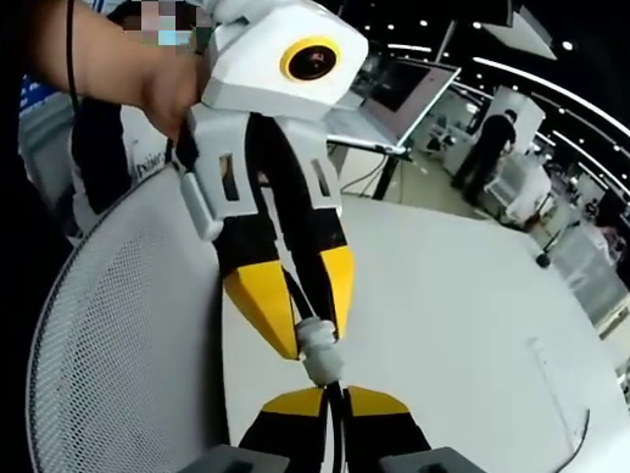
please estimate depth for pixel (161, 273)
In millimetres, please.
240 millimetres
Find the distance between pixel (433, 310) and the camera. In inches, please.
15.4 inches
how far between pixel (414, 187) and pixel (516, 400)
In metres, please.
2.893 metres
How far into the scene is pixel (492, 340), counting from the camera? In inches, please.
14.3 inches
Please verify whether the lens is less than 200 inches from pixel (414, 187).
Yes
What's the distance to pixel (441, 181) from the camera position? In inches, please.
134.9 inches
